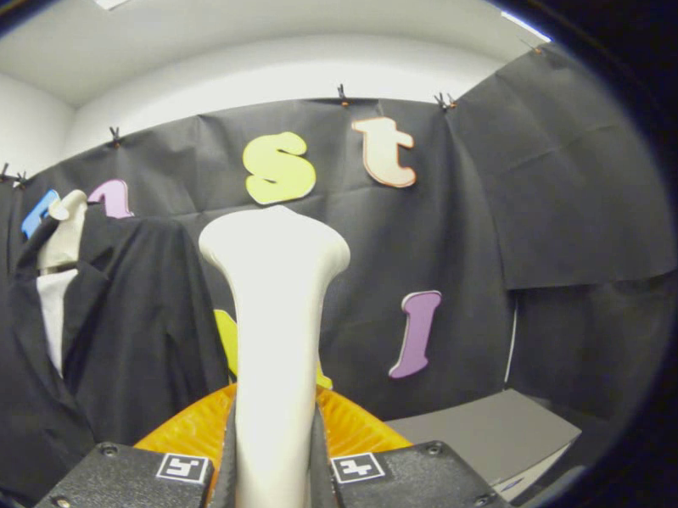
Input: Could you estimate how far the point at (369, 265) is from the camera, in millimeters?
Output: 714 mm
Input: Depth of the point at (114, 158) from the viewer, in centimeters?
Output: 66.9 cm
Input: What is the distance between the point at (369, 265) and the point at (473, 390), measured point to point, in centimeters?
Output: 60.9 cm
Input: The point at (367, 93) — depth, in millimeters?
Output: 787 mm
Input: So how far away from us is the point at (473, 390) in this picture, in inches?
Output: 28.3 in
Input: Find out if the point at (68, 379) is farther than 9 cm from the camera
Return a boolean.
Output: true
